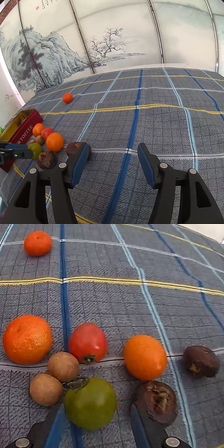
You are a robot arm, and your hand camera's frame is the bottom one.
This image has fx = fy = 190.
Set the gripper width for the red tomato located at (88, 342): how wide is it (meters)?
0.031 meters
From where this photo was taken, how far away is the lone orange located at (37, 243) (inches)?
8.0 inches
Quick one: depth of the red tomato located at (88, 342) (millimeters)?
145 millimeters
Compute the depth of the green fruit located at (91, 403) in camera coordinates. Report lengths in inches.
4.7 inches
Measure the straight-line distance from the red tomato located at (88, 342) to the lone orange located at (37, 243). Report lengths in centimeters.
16.8 centimeters
